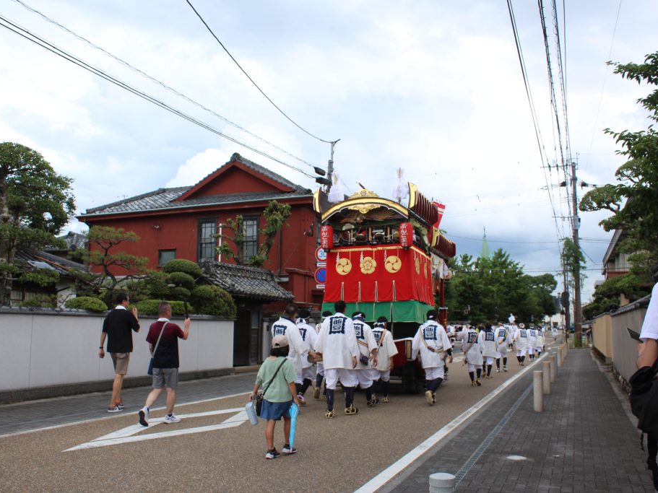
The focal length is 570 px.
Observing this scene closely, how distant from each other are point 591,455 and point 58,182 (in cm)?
1125

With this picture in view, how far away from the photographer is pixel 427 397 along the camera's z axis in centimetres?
1131

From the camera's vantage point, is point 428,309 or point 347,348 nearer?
point 347,348

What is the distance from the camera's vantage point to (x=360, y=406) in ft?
37.8

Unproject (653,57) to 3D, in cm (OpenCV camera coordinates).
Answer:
(550, -321, 979)

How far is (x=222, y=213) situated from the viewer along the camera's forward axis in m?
27.7

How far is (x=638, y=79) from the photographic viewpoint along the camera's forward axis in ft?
32.7

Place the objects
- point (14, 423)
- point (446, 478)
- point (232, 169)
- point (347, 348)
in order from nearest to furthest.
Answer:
point (446, 478) → point (14, 423) → point (347, 348) → point (232, 169)

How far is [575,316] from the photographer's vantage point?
1470 inches

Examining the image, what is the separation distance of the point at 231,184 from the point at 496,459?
24.1 metres

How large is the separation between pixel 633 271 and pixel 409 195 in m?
14.4

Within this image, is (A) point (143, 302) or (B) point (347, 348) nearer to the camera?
(B) point (347, 348)

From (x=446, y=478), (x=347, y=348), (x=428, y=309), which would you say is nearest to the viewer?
(x=446, y=478)

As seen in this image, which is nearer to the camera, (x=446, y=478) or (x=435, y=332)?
(x=446, y=478)

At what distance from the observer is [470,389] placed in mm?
14758

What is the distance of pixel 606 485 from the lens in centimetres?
568

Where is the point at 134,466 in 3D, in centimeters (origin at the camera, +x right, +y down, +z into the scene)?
(-206, 234, 605)

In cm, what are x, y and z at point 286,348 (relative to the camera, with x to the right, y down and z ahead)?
(-51, 122, 678)

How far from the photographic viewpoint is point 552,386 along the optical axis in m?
15.7

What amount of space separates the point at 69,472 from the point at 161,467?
899mm

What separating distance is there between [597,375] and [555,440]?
40.1 feet

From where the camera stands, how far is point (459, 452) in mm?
7145

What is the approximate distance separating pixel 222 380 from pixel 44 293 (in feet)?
22.3
